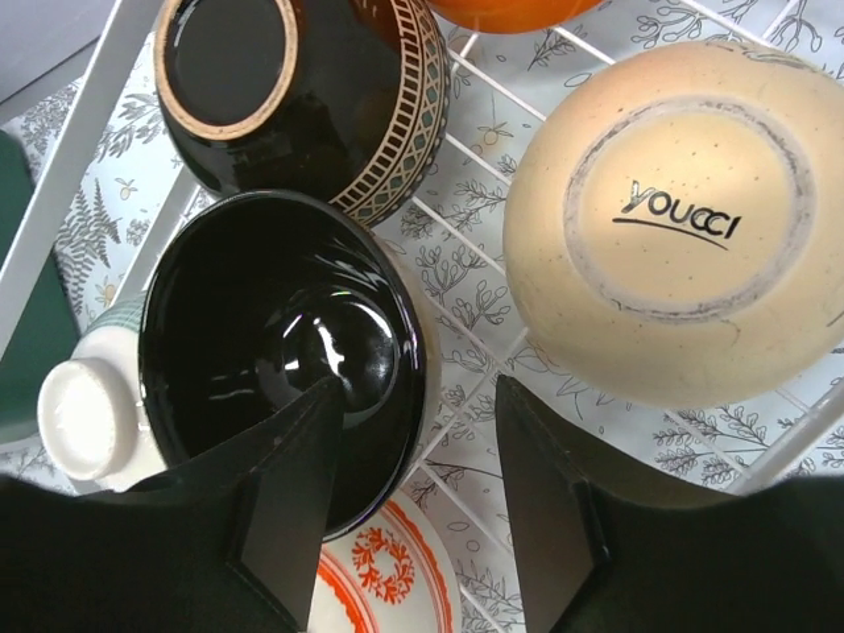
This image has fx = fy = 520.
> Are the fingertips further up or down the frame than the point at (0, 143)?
The fingertips are further down in the frame.
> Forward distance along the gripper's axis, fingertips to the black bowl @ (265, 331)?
That'd be 4.7 cm.
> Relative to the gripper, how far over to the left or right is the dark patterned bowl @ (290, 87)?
My estimate is 3.7 cm left.
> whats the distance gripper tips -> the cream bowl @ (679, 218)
8.0 cm from the fingertips.
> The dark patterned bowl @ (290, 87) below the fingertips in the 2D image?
No.
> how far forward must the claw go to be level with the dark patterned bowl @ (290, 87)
6.8 cm ahead.
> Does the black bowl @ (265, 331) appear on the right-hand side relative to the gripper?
No
